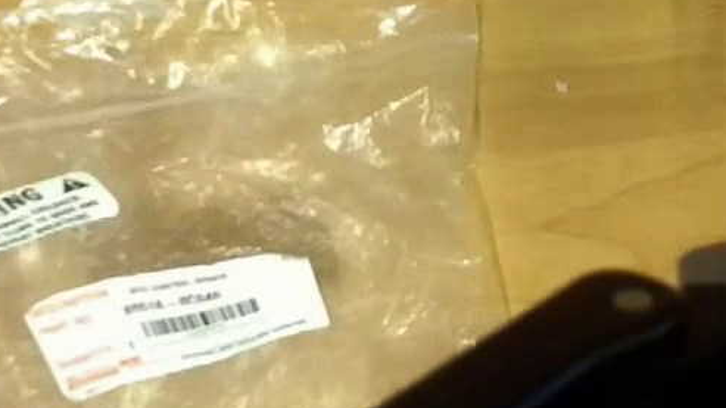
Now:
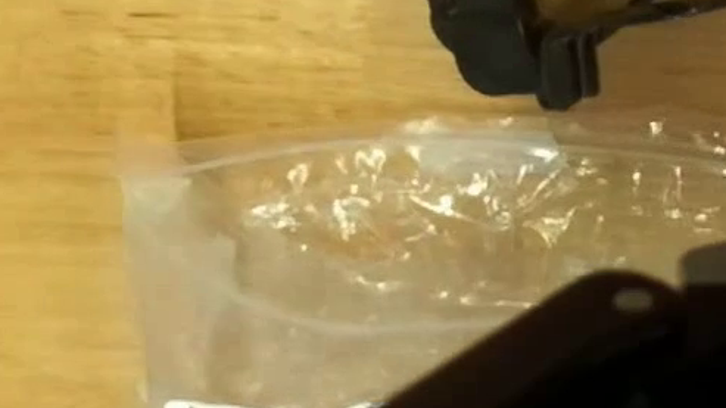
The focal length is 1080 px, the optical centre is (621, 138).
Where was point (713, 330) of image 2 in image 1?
on the gripper
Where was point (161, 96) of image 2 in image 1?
out of view
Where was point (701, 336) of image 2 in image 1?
on the gripper
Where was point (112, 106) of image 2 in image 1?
out of view
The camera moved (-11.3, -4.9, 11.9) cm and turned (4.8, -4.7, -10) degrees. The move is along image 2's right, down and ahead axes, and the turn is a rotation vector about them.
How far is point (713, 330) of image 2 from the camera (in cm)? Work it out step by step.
In image 1: it moves with the camera, so can't triangulate
Depth by eye ≈ 12.5 cm
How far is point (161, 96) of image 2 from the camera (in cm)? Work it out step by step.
In image 1: out of view, so can't triangulate
Depth by eye ≈ 30.2 cm
